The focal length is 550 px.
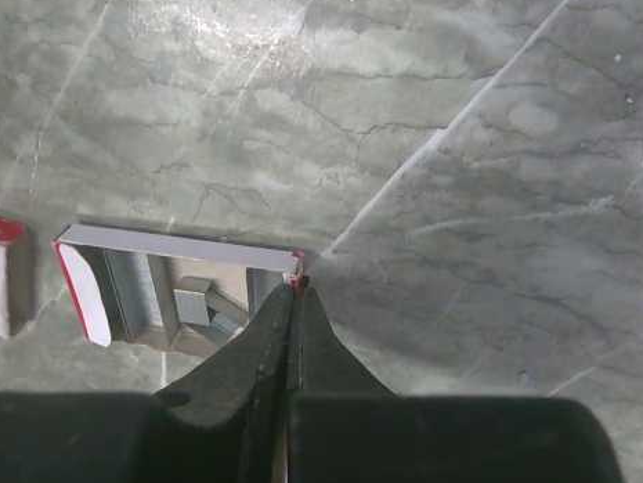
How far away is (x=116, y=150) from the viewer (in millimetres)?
141

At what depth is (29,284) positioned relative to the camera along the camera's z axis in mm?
173

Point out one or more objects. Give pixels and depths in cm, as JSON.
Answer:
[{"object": "open white cardboard tray", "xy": [172, 240], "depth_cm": 15.0}]

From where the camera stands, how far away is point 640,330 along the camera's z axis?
138 millimetres

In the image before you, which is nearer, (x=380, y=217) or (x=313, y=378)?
(x=313, y=378)

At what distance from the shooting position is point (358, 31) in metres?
0.114

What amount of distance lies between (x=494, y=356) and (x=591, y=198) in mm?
52

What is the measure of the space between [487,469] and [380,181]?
0.104 m

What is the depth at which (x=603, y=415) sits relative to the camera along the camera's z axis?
0.508ft

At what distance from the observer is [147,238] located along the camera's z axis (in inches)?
5.92

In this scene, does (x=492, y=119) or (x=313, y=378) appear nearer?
(x=313, y=378)

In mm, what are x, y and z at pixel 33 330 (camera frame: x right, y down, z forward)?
(-99, 30, 185)

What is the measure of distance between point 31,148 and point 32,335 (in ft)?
0.242

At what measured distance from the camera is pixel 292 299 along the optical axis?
133 millimetres

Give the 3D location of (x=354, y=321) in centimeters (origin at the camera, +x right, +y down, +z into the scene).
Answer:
(0.9, 2.3, 15.5)

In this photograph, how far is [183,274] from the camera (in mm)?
154

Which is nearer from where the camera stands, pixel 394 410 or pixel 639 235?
pixel 394 410
